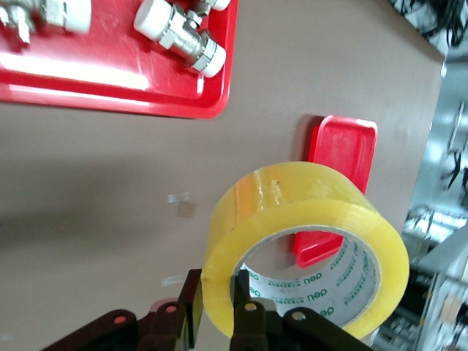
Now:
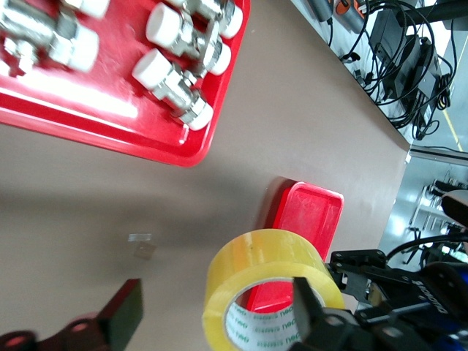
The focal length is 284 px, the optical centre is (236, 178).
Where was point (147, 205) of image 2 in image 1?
[178, 165]
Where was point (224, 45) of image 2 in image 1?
out of view
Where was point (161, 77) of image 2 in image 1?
[164, 23]
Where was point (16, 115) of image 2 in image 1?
[31, 91]
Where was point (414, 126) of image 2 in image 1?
[448, 31]
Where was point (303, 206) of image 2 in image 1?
[334, 142]
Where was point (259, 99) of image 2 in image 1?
[271, 32]
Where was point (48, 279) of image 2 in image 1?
[103, 248]
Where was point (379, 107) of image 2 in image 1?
[406, 17]
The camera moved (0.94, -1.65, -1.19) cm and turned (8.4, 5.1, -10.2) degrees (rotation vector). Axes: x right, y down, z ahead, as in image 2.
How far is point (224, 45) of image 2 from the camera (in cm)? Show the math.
In image 1: out of view, so can't triangulate
Depth by eye ≈ 36.0 cm
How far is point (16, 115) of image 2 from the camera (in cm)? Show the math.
In image 1: (31, 91)
Lens distortion: small
With the camera's turn undone = (31, 91) rotated by (-8.4, -5.1, 10.2) degrees = (16, 93)
Disparity in y = 93 - 115 = -22 px
Pixels from centre = 93 - 178 = -85 px
Depth = (focal length · move down - pixels from centre · move ahead) / disparity = (284 · (-1.65) - (-85) · (-1.19)) / (-22) = (-468.6 - 101.15) / (-22) = -569.75 / (-22) = 25.9 cm
